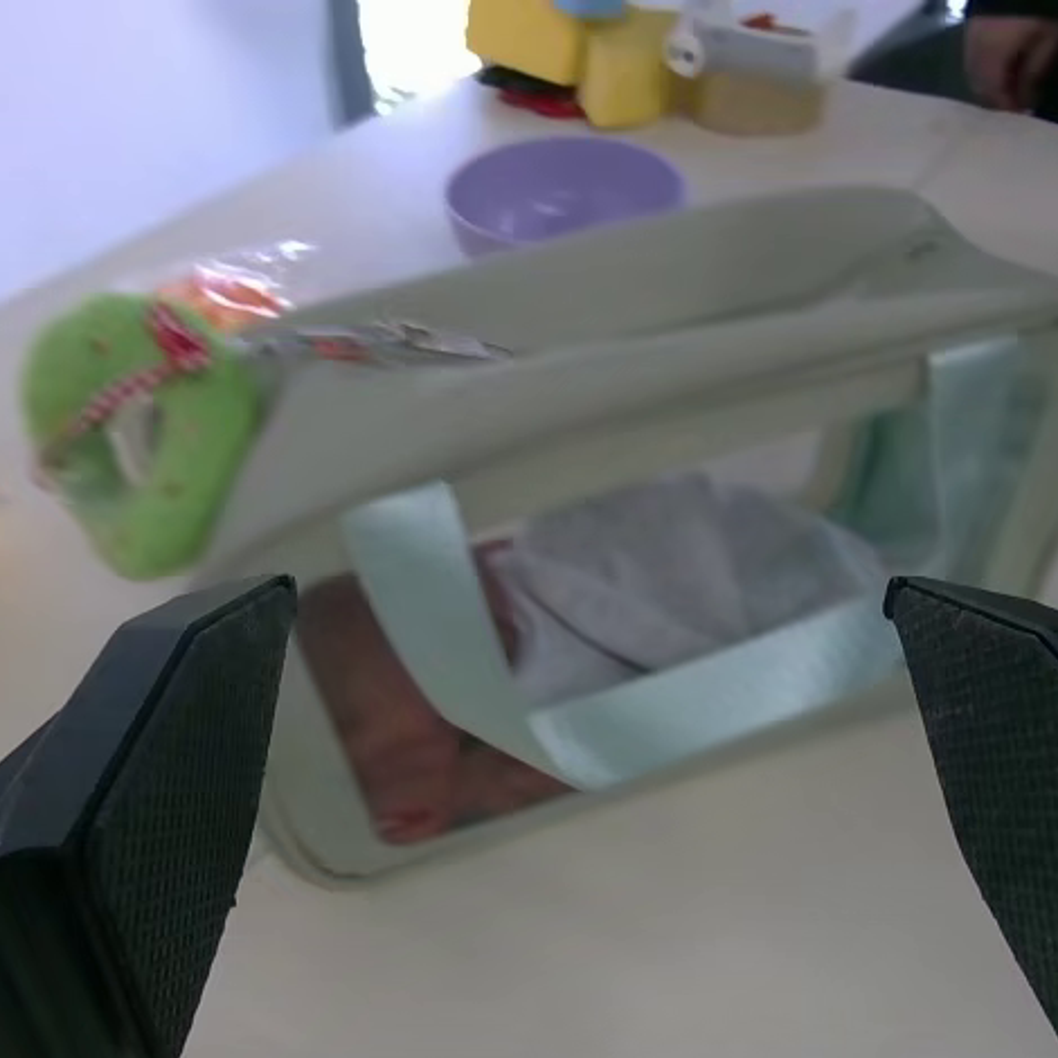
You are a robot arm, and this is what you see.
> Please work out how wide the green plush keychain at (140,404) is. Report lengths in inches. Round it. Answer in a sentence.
To fit around the green plush keychain at (140,404), the fingers should spread 2 inches.
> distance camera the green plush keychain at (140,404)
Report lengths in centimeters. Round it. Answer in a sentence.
In camera coordinates, the green plush keychain at (140,404) has a depth of 21 centimeters.
